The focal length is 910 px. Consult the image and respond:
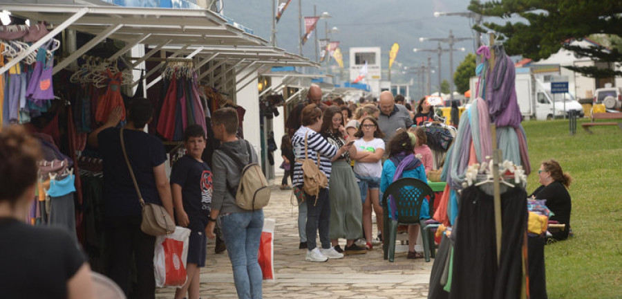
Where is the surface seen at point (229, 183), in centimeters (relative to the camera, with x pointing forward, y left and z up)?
(720, 65, -26)

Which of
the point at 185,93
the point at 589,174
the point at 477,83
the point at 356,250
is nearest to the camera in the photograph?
the point at 477,83

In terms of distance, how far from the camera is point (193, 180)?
7.50 meters

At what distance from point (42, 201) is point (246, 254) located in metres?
1.70

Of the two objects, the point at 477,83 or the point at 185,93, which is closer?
the point at 477,83

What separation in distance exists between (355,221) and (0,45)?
5.84m

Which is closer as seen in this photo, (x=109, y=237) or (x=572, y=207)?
(x=109, y=237)

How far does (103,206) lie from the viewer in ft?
24.0

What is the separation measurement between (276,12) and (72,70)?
622 inches

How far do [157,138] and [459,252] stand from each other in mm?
2428

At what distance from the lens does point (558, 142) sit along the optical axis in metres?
29.4

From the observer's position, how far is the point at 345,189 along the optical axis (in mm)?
11031

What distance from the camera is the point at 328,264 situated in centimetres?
1050

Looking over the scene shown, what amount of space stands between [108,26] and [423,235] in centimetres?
438

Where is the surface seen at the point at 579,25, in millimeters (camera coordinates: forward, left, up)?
(31531, -9293, 4270)

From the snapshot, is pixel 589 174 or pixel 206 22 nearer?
pixel 206 22

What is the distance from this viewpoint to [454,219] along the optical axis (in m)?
6.61

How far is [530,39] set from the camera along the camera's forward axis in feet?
113

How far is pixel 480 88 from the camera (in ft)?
21.5

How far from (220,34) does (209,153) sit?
2.41m

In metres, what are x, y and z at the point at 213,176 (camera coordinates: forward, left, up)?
(7.30, 0.78, -0.22)

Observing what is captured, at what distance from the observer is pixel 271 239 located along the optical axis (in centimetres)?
780

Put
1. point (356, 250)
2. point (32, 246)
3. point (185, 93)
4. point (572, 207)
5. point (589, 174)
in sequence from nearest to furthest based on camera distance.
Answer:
point (32, 246) < point (185, 93) < point (356, 250) < point (572, 207) < point (589, 174)
